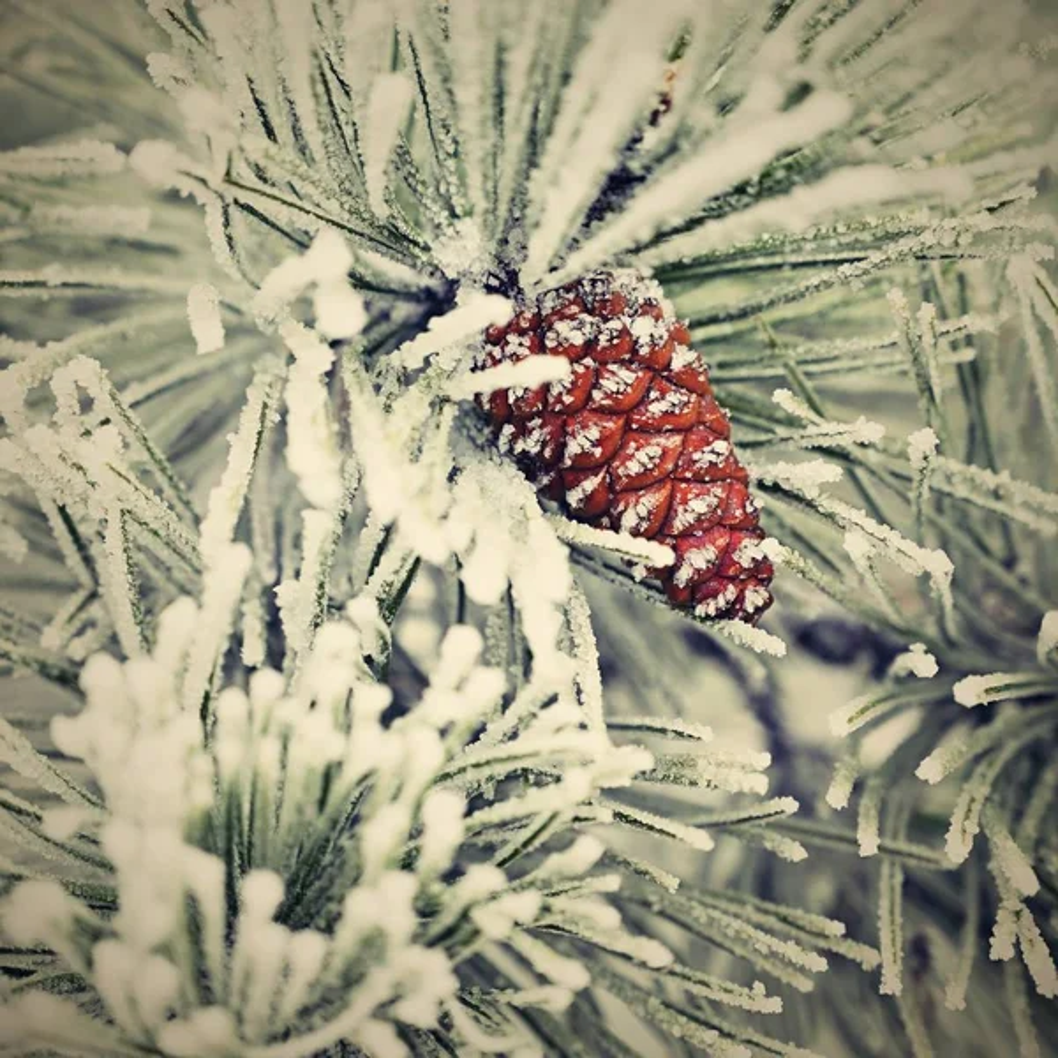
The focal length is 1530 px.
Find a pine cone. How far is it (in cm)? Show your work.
Position in the image: (633, 438)
Opposite edges: (542, 297), (757, 618)
Apparent size = √((757 - 542)² + (618 - 297)²) = 386 px
True size ≈ 5.7 cm
Distance = focal length · true size / apparent size = 1530 · 5.7 / 386 = 22.6 cm
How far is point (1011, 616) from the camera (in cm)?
29.1
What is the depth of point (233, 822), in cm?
20.2
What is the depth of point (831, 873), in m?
0.29
